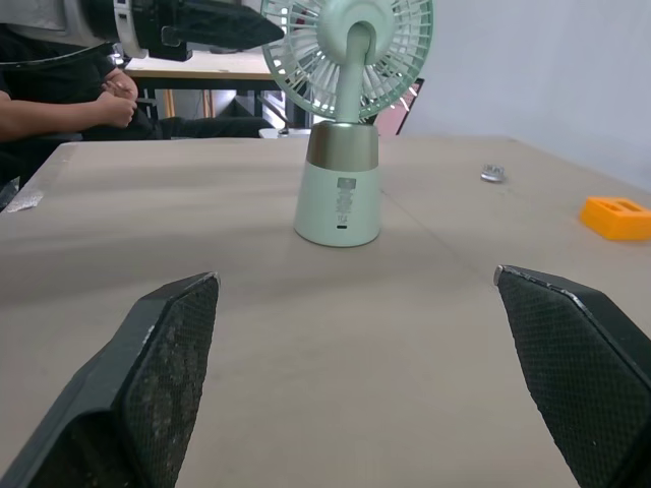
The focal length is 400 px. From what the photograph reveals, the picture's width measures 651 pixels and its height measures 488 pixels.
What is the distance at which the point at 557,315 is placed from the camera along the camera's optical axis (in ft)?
0.25

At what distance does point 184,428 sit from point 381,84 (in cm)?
31.5

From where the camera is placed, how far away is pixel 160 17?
272mm

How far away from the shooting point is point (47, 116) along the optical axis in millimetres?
887

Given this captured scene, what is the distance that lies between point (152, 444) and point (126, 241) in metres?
0.30

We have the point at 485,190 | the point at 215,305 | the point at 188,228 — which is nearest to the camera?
the point at 215,305

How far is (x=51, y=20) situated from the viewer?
0.27 m

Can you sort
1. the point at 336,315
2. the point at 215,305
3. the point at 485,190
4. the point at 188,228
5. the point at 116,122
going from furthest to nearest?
the point at 116,122, the point at 485,190, the point at 188,228, the point at 336,315, the point at 215,305

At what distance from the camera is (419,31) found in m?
0.31

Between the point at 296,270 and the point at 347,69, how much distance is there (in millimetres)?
162

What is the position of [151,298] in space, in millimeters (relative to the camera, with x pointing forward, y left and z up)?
(75, 33, -10)

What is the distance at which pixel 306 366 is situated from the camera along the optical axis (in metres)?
0.22

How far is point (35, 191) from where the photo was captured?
40.7 centimetres

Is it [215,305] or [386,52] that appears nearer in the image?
[215,305]

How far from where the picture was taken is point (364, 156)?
32.9 centimetres

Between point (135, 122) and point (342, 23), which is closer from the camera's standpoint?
point (342, 23)

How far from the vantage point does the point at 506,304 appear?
0.10 meters

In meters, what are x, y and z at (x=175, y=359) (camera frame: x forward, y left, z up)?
(0.071, 0.027, -0.020)

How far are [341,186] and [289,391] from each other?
0.18 m

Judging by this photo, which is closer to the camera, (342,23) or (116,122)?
(342,23)

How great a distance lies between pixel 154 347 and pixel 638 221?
473 mm

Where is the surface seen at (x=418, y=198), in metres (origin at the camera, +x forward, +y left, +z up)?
(0.457, -0.107, 0.055)

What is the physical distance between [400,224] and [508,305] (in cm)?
30.6
